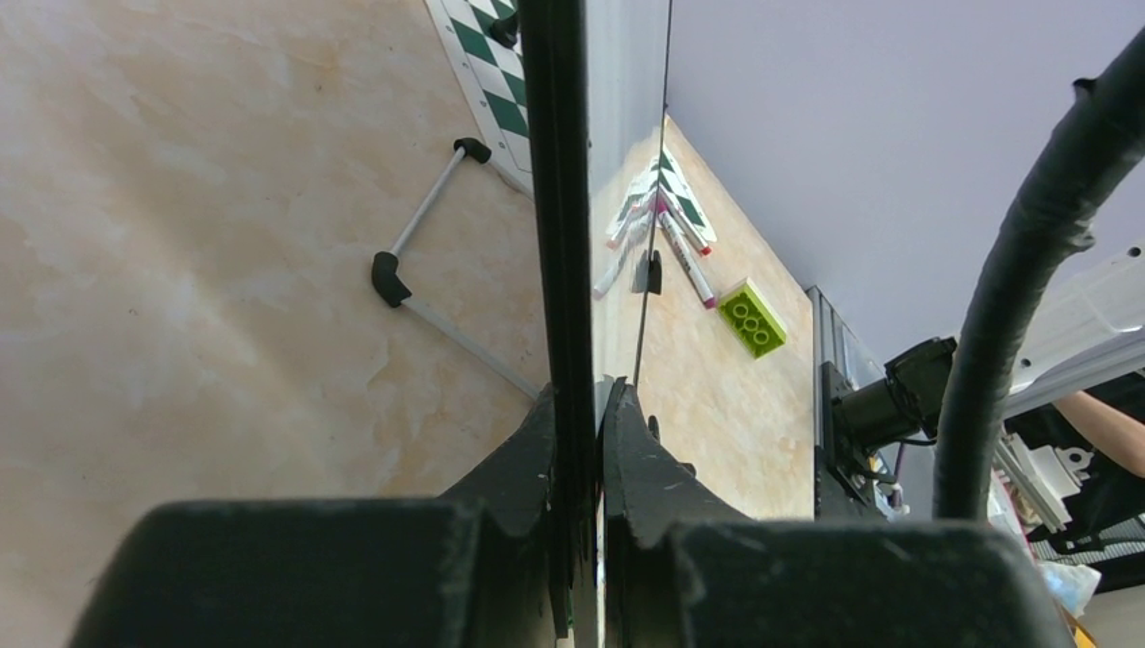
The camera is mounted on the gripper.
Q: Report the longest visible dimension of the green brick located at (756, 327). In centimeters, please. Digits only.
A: 6.9
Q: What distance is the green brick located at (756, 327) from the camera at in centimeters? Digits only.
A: 53.9
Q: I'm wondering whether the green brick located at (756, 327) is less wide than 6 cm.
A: yes
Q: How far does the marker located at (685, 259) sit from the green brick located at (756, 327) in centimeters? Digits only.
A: 9.1
